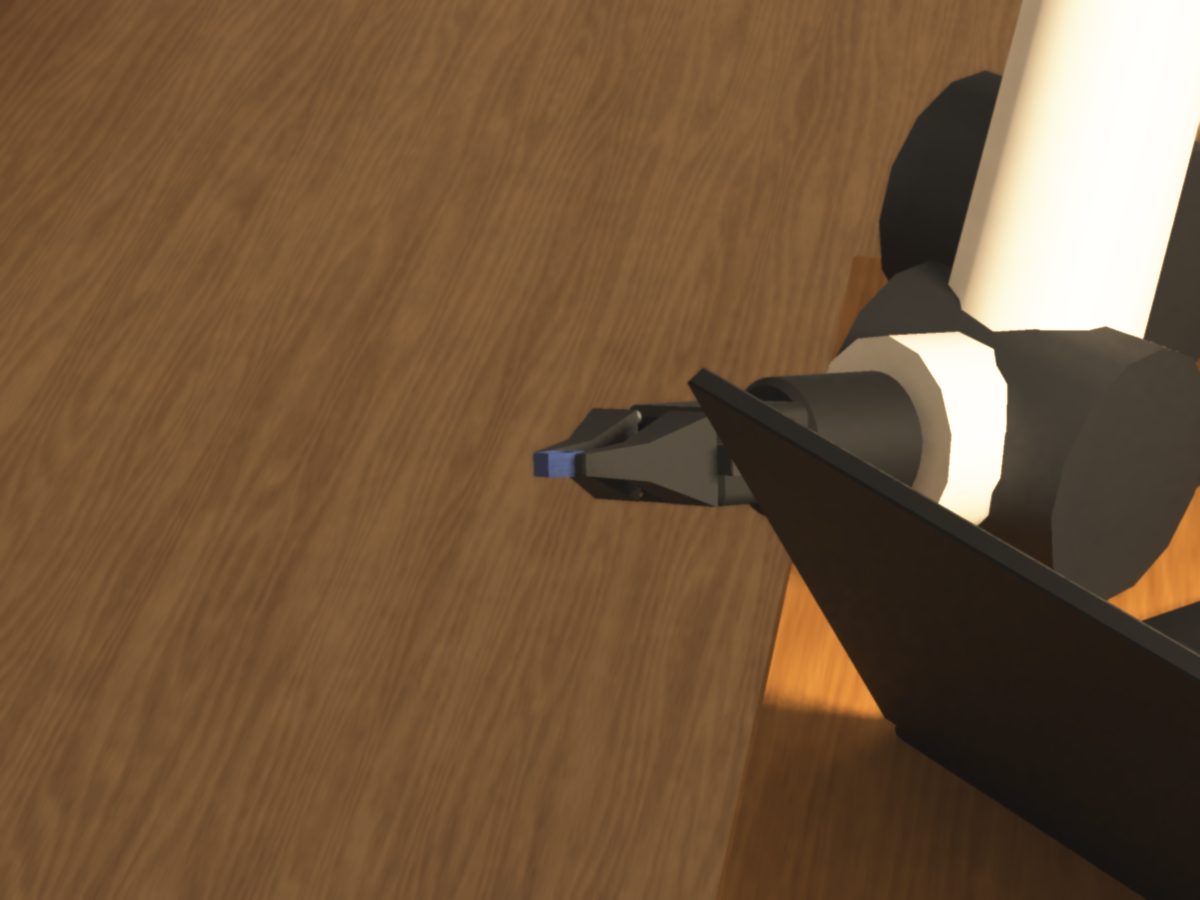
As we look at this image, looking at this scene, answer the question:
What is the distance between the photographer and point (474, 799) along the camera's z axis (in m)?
2.91

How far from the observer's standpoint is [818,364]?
3652 millimetres

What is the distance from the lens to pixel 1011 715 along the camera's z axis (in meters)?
1.30

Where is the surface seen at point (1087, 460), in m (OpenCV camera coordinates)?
(0.182, 0.004, 1.466)

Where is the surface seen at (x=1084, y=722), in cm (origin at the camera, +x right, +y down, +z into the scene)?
(15.3, 8.6, 124.1)

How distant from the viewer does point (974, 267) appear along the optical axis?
4.953ft

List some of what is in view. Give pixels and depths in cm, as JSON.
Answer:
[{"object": "nut", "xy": [554, 463], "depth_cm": 138.4}]

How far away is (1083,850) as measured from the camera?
1351mm

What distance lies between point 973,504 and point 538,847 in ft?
4.66

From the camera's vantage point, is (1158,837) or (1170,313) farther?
(1170,313)

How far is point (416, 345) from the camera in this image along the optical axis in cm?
364.4

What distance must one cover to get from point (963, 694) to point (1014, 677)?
0.202 feet

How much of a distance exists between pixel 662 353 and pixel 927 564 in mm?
2417

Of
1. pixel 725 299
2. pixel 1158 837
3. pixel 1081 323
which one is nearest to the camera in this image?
pixel 1158 837

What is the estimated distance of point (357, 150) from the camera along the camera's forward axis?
4.08 metres

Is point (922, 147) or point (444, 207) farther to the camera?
point (444, 207)

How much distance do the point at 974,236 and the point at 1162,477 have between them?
11.8 cm

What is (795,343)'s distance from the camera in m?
3.69
